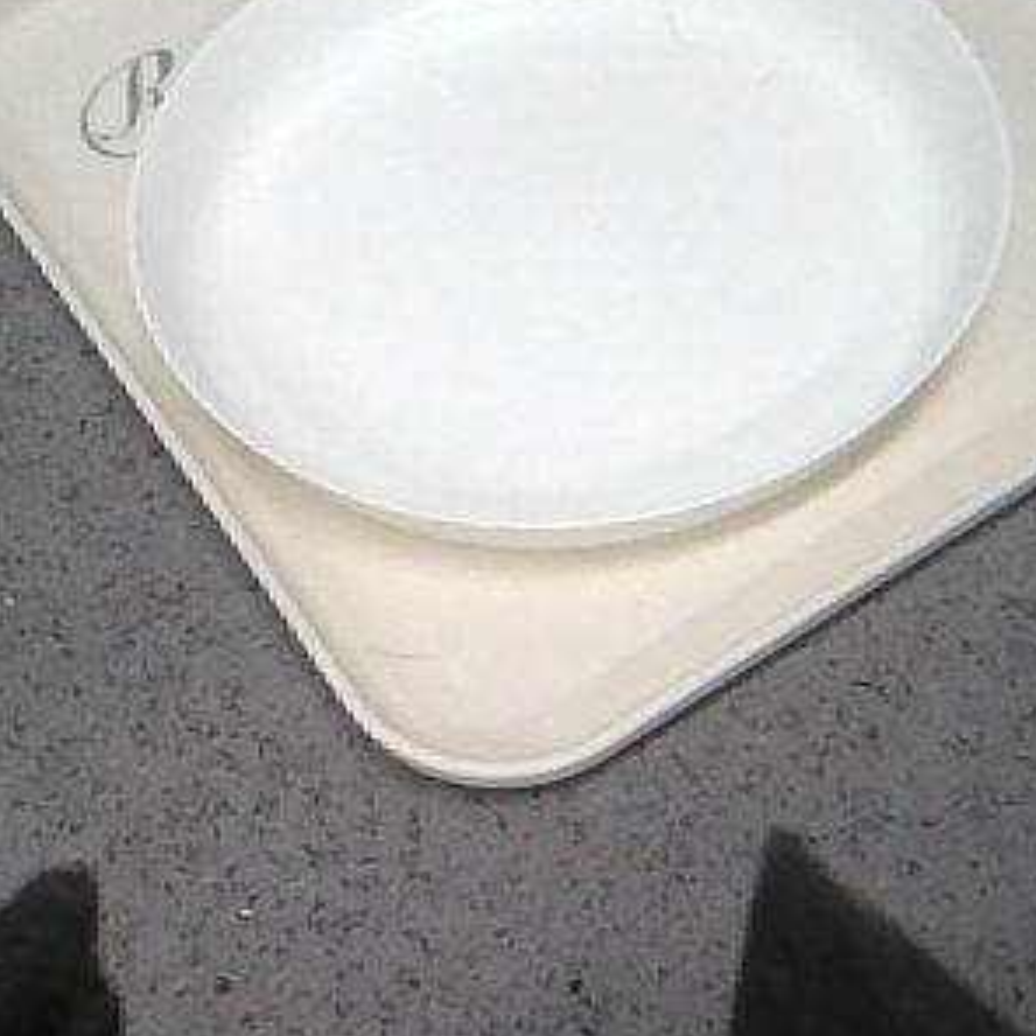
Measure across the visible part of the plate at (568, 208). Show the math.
Physical size ≈ 18.2 cm
Edge pixels: (131, 217), (1006, 217)
Size in the image = 1006 − 131 = 875 px
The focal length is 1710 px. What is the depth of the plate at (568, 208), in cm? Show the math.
Distance from the camera = focal length × physical size / size in the image = 1710 × 18.2 / 875 = 35.6 cm
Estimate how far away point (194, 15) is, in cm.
42.8
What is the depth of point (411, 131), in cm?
39.6
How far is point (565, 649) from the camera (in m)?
0.32
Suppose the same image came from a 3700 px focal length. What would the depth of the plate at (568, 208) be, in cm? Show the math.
Distance from the camera = focal length × physical size / size in the image = 3700 × 18.2 / 875 = 77.0 cm
